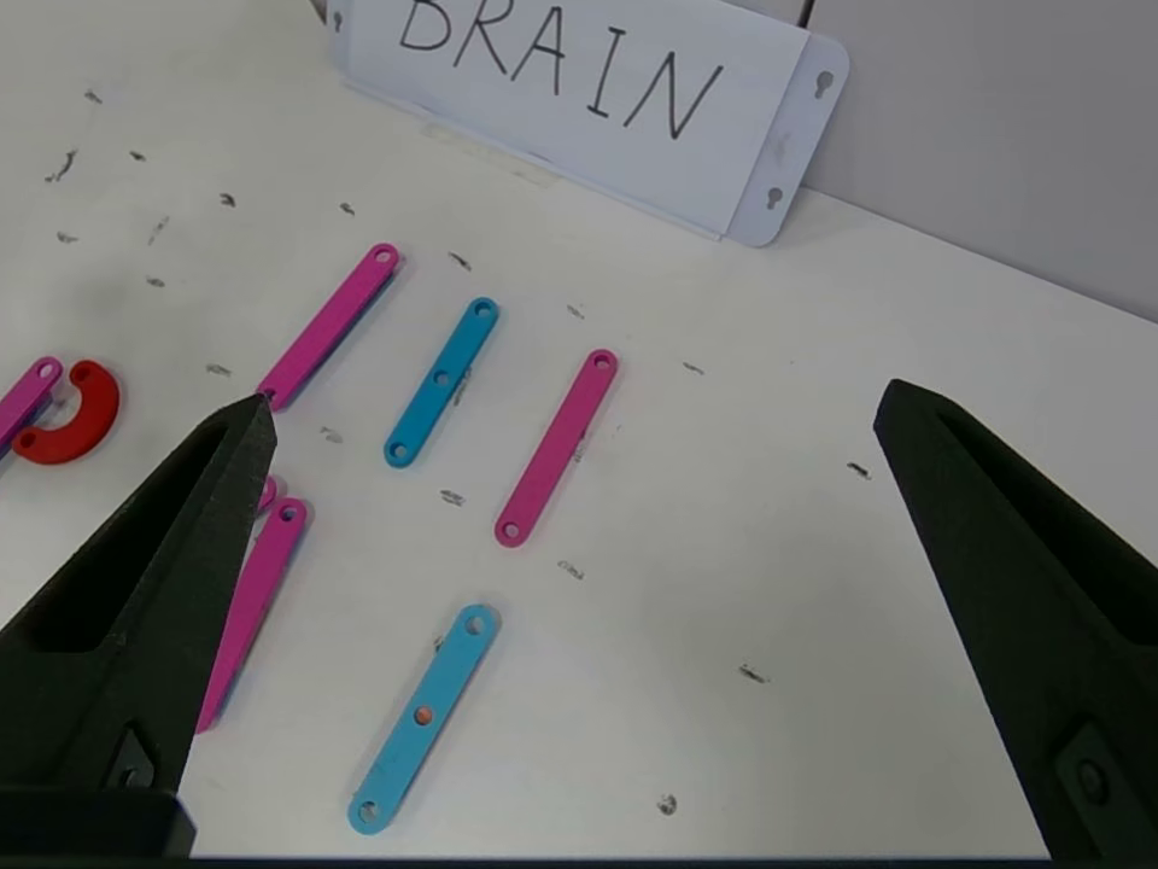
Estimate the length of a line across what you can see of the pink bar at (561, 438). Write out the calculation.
Actual span ≈ 13.1 cm
Edge pixels: (503, 545), (610, 352)
Span in the image = √((610 − 503)² + (545 − 352)²) = 221 px
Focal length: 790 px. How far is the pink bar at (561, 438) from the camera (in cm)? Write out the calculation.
Distance = focal length × actual span ÷ span in the image = 790 × 13.1 ÷ 221 = 46.8 cm
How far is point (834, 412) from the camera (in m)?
0.441
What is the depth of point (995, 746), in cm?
37.0
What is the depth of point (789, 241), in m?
0.485
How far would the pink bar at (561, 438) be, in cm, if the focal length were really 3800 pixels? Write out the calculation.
Distance = focal length × actual span ÷ span in the image = 3800 × 13.1 ÷ 221 = 225.2 cm
